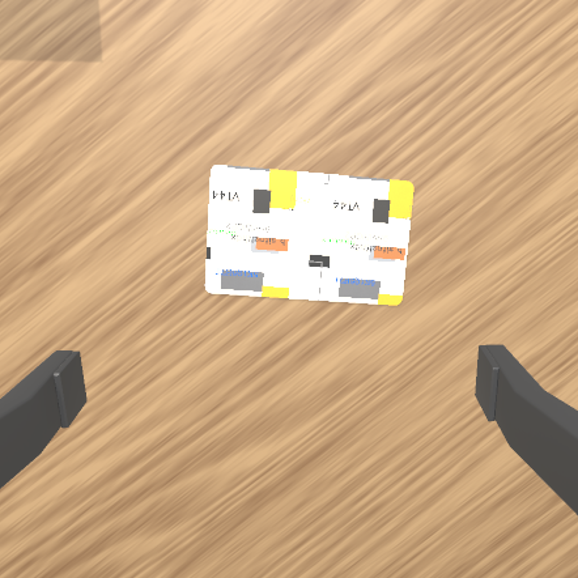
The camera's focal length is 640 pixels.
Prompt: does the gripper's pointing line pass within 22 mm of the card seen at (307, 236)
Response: yes

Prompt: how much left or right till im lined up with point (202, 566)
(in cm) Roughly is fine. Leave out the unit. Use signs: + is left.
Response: 4

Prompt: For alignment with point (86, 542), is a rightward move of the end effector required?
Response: no

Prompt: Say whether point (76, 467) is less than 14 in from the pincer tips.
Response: yes

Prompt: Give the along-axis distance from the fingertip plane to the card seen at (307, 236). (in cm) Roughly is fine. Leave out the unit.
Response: 12

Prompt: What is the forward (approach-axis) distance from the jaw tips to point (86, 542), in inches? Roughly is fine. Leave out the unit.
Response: 3

